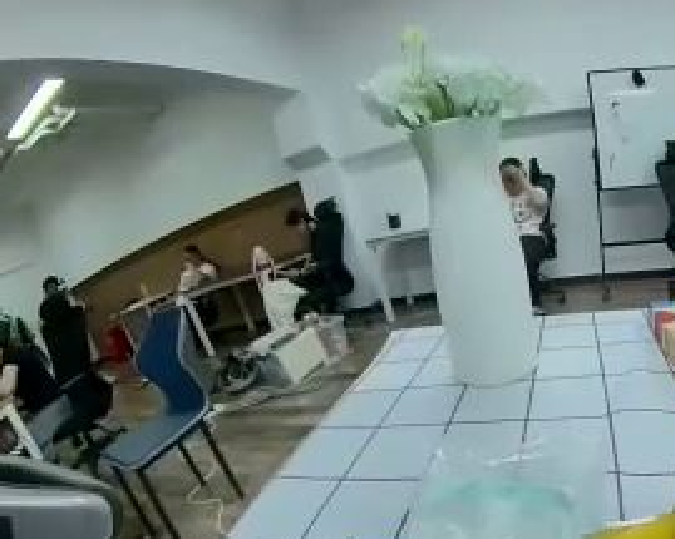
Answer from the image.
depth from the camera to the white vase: 1 ft.
